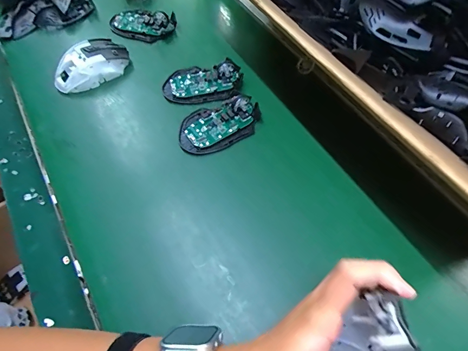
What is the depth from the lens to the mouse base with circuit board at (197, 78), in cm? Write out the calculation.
Edges: (163, 94), (243, 74)
Physical span across the line of sight ≈ 12.0 cm
Span in the image = √((243 - 163)² + (94 - 74)²) = 82 px
Focal length ≈ 330 px
Distance = focal length × physical span / span in the image = 330 × 12.0 / 82 = 48.3 cm
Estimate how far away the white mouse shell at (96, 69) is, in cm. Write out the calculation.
Edges: (54, 83), (127, 49)
Physical span across the line of sight ≈ 12.0 cm
Span in the image = √((127 - 54)² + (83 - 49)²) = 81 px
Distance = focal length × physical span / span in the image = 330 × 12.0 / 81 = 48.9 cm
